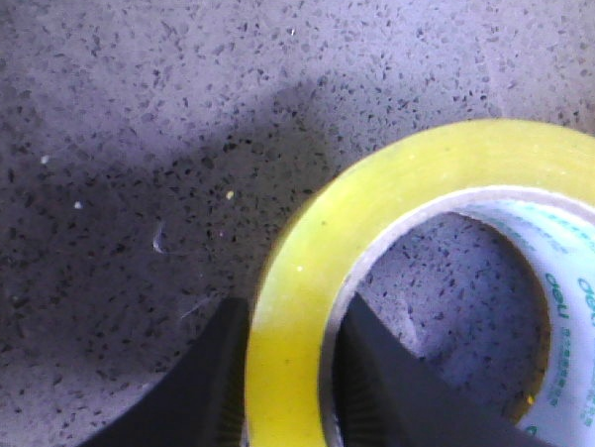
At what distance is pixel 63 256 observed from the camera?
0.139 m

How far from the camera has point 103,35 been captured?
0.465 ft

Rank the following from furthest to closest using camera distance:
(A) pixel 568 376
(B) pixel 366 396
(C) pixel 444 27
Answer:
(C) pixel 444 27
(A) pixel 568 376
(B) pixel 366 396

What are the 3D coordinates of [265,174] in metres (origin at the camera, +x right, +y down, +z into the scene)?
(-0.010, -0.015, 0.147)

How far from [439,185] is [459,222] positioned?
0.208 ft

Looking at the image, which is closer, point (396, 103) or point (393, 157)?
point (393, 157)

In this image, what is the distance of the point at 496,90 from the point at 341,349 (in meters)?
0.108

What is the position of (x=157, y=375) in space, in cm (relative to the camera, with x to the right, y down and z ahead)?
(-4.0, 4.3, 14.2)

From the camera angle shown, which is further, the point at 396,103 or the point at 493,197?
the point at 396,103

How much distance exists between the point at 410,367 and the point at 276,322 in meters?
0.027

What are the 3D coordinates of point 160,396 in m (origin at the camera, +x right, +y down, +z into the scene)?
(-0.020, 0.025, 0.071)

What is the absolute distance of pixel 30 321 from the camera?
5.43 inches

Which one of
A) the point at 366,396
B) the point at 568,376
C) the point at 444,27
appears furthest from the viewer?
the point at 444,27

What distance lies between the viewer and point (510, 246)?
0.153m

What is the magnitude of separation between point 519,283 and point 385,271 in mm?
42

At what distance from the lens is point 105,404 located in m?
0.141

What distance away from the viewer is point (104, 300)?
0.141m

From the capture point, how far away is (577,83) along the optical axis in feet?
0.530

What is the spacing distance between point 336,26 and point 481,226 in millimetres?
77

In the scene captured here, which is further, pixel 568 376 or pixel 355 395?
pixel 568 376

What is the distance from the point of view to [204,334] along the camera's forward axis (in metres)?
0.090

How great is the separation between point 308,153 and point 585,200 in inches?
3.03

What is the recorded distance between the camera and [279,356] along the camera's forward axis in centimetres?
9.4
